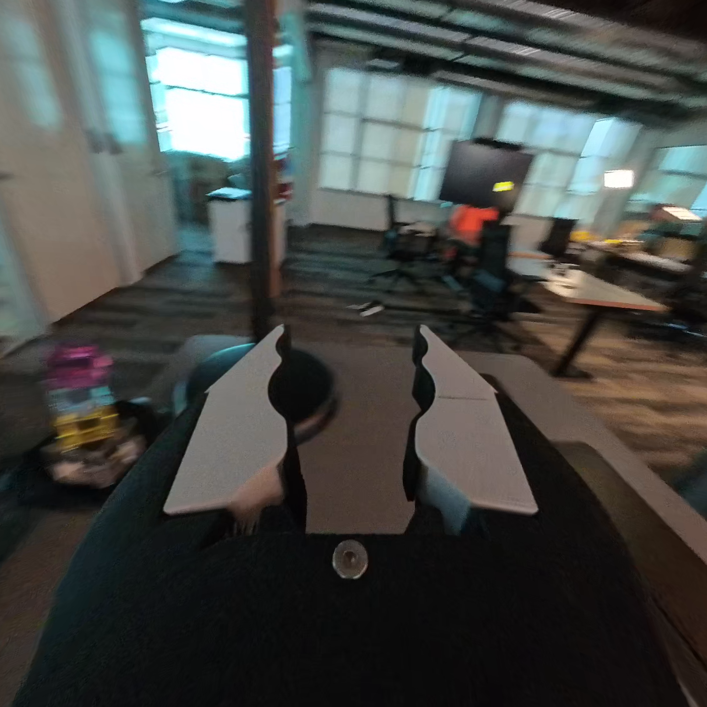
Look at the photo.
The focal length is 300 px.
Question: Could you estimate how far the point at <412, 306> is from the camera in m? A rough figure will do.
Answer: 3.2m

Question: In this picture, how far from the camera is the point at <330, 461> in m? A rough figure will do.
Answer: 0.4m

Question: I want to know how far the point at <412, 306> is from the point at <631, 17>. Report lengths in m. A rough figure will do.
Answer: 4.2m

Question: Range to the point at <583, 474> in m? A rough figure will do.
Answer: 0.4m

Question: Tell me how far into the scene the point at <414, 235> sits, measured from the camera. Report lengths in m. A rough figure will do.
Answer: 3.2m

